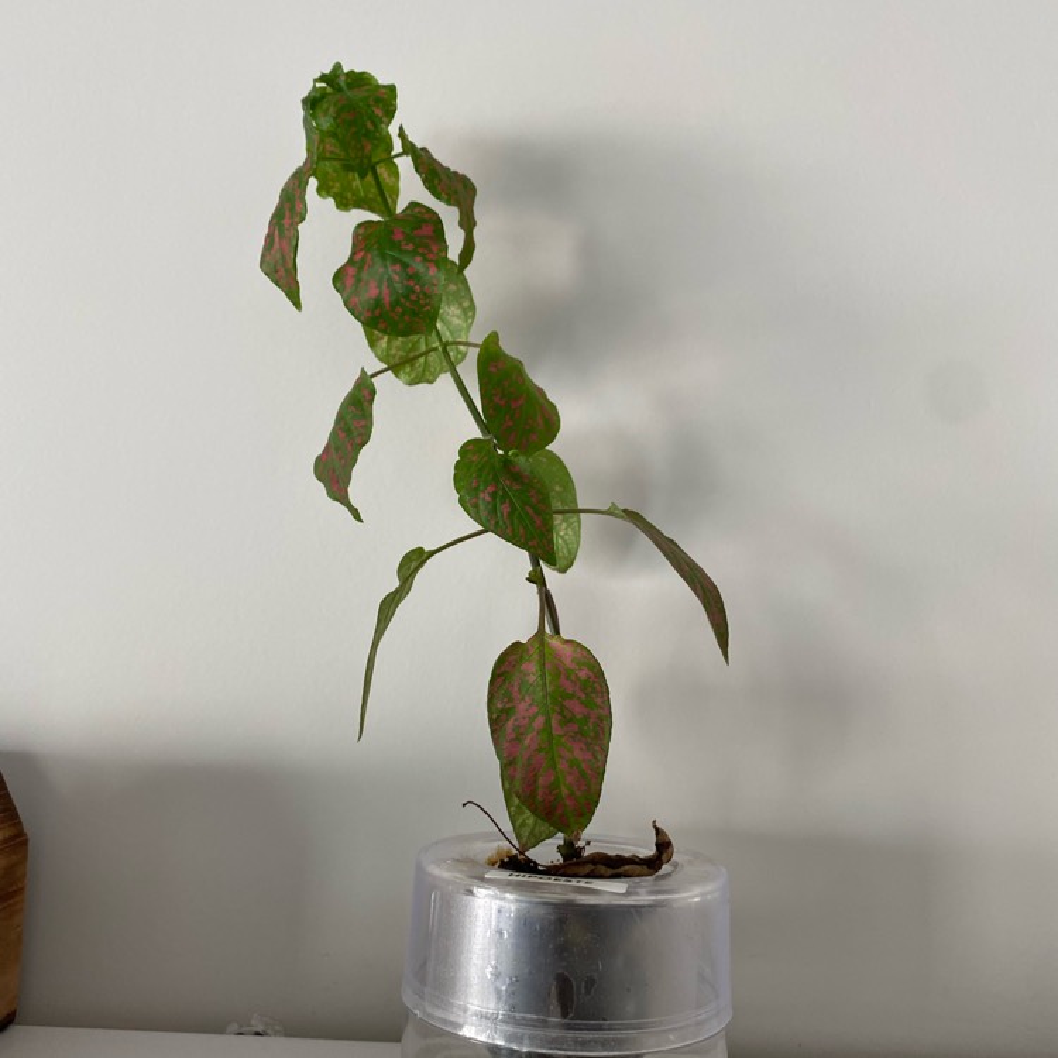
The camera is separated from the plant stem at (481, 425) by 45.6 cm.
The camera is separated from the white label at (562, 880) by 42.7 cm.
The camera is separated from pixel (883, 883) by 52.2 cm.
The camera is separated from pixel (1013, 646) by 52.7 cm.
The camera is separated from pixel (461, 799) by 52.7 cm.
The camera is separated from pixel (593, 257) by 53.5 cm.
